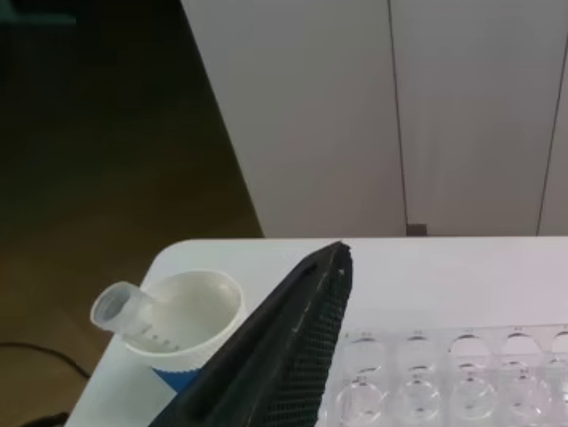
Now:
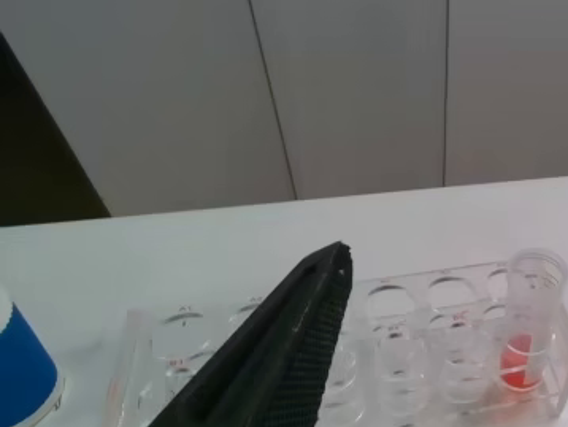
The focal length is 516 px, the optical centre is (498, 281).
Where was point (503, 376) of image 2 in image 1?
out of view
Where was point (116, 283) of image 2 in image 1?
hidden
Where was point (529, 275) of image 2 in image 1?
out of view
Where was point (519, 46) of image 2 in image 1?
out of view
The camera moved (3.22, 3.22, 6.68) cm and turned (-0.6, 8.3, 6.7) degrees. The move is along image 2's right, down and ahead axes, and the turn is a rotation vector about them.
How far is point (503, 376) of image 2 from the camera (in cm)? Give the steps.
Match in image 1: out of view, so can't triangulate
Estimated depth ≈ 29.8 cm
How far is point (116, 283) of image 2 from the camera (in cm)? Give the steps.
Match in image 1: hidden, so can't triangulate
Estimated depth ≈ 37.9 cm
